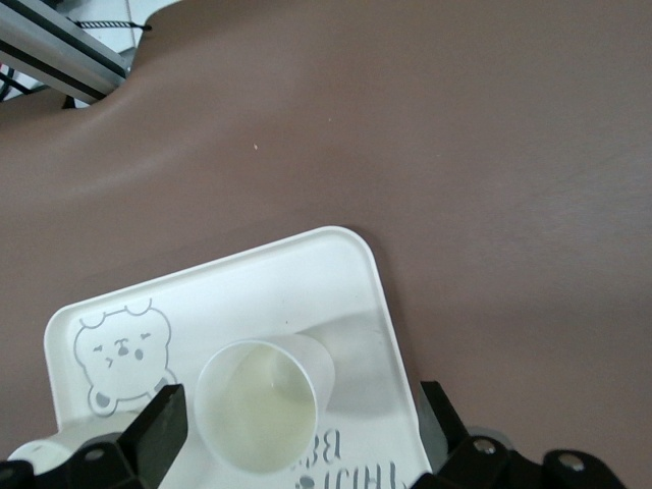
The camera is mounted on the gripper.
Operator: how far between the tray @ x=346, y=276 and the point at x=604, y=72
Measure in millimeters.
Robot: 226
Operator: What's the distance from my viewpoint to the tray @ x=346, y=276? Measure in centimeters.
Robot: 29.9
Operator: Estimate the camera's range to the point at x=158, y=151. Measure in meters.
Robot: 0.351
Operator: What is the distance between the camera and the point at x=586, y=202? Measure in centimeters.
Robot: 26.3
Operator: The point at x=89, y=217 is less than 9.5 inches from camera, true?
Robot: No
